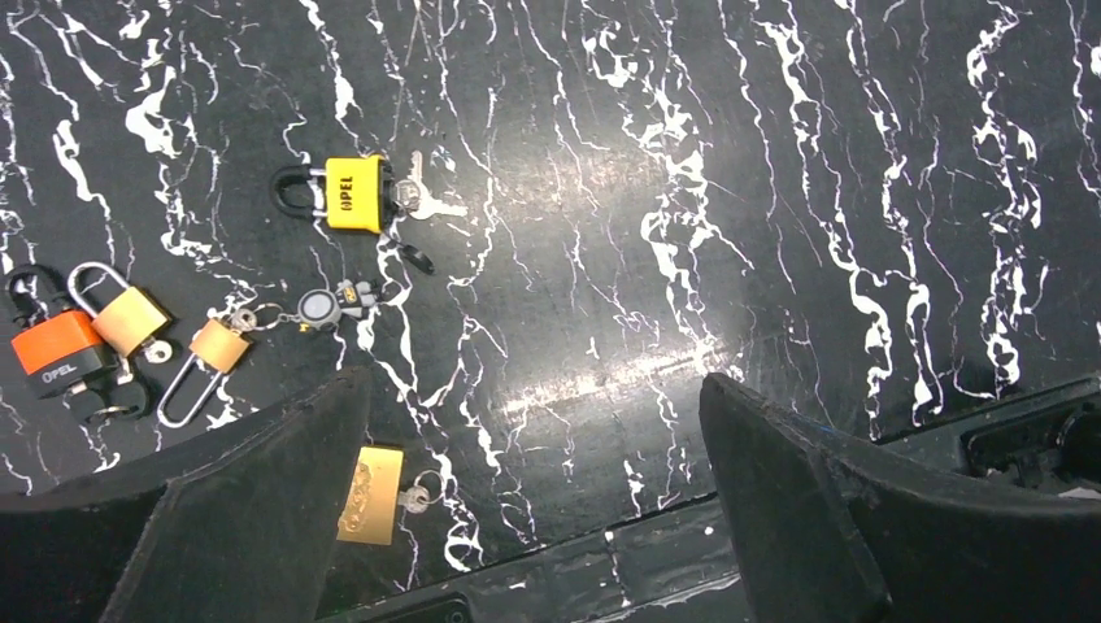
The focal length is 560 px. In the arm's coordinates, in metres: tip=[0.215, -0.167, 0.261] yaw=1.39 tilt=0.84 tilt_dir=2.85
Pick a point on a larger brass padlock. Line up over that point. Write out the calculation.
Larger brass padlock: pixel (220, 344)
Where the gripper would land: (493, 327)
Gap right in the image ≈ -0.179 m
Gap up in the image ≈ -0.009 m
Image right, in the arm's axes = (cos(yaw), sin(yaw)) = (cos(1.39), sin(1.39)) = (0.180, 0.984)
Image up, in the arm's axes = (-sin(yaw), cos(yaw)) = (-0.984, 0.180)
Move = gap right × image right + gap up × image up = -0.179 × (0.180, 0.984) + (-0.009) × (-0.984, 0.180) = (-0.023, -0.178) m
Target = tip + move = (0.215, -0.167) + (-0.023, -0.178) = (0.192, -0.345) m
Length of the move = √((-0.023)² + (-0.178)²) = 0.179 m
Already lined up (within 0.02 m)? 0.179 ≥ 0.02, so no
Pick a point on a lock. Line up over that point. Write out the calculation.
Lock: pixel (131, 318)
Where the gripper would land: (493, 327)
Gap right in the image ≈ -0.233 m
Gap up in the image ≈ 0.008 m
Image right, in the arm's axes = (cos(yaw), sin(yaw)) = (cos(1.39), sin(1.39)) = (0.180, 0.984)
Image up, in the arm's axes = (-sin(yaw), cos(yaw)) = (-0.984, 0.180)
Move = gap right × image right + gap up × image up = -0.233 × (0.180, 0.984) + 0.008 × (-0.984, 0.180) = (-0.050, -0.228) m
Target = tip + move = (0.215, -0.167) + (-0.050, -0.228) = (0.165, -0.395) m
Length of the move = √((-0.050)² + (-0.228)²) = 0.233 m
Already lined up (within 0.02 m)? 0.233 ≥ 0.02, so no
